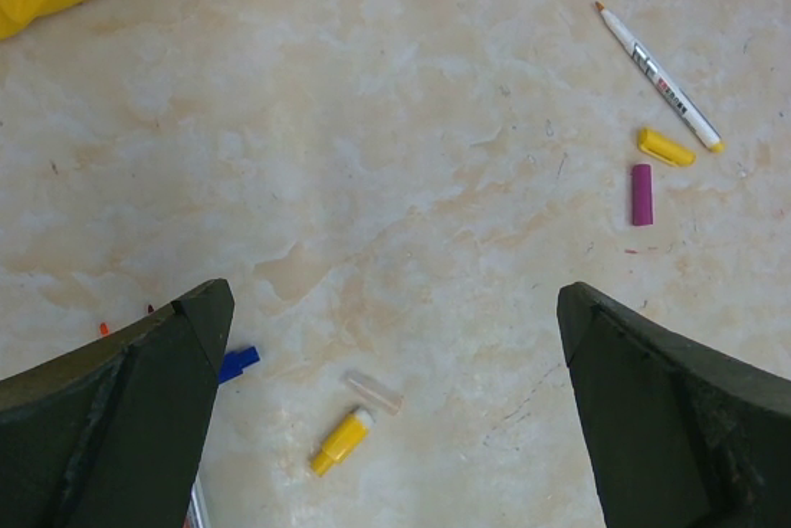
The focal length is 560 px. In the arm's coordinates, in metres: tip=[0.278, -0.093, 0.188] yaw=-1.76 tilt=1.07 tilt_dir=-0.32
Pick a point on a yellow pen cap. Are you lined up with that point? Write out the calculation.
Yellow pen cap: at (659, 146)
Spot straight below the gripper: (329, 316)
Error right in the picture ≈ 0.216 m
Error up in the picture ≈ 0.114 m
Picture right, in the arm's axes = (cos(yaw), sin(yaw)) = (cos(-1.76), sin(-1.76)) = (-0.188, -0.982)
Picture up, in the arm's axes = (-sin(yaw), cos(yaw)) = (0.982, -0.188)
Move = error right × picture right + error up × picture up = 0.216 × (-0.188, -0.982) + 0.114 × (0.982, -0.188) = (0.071, -0.234) m
New position = tip + move = (0.278, -0.093) + (0.071, -0.234) = (0.349, -0.327) m
Distance to move = √(0.071² + (-0.234)²) = 0.245 m
Lined up (within 0.02 m)? 0.245 ≥ 0.02, so no
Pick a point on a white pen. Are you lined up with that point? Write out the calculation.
White pen: at (665, 84)
Spot straight below the gripper: (329, 316)
Error right in the picture ≈ 0.230 m
Error up in the picture ≈ 0.161 m
Picture right, in the arm's axes = (cos(yaw), sin(yaw)) = (cos(-1.76), sin(-1.76)) = (-0.188, -0.982)
Picture up, in the arm's axes = (-sin(yaw), cos(yaw)) = (0.982, -0.188)
Move = error right × picture right + error up × picture up = 0.230 × (-0.188, -0.982) + 0.161 × (0.982, -0.188) = (0.115, -0.256) m
New position = tip + move = (0.278, -0.093) + (0.115, -0.256) = (0.393, -0.349) m
Distance to move = √(0.115² + (-0.256)²) = 0.281 m
Lined up (within 0.02 m)? 0.281 ≥ 0.02, so no
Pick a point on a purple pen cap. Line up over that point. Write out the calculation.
Purple pen cap: at (642, 181)
Spot straight below the gripper: (329, 316)
Error right in the picture ≈ 0.203 m
Error up in the picture ≈ 0.089 m
Picture right, in the arm's axes = (cos(yaw), sin(yaw)) = (cos(-1.76), sin(-1.76)) = (-0.188, -0.982)
Picture up, in the arm's axes = (-sin(yaw), cos(yaw)) = (0.982, -0.188)
Move = error right × picture right + error up × picture up = 0.203 × (-0.188, -0.982) + 0.089 × (0.982, -0.188) = (0.049, -0.216) m
New position = tip + move = (0.278, -0.093) + (0.049, -0.216) = (0.327, -0.309) m
Distance to move = √(0.049² + (-0.216)²) = 0.221 m
Lined up already (within 0.02 m)? 0.221 ≥ 0.02, so no
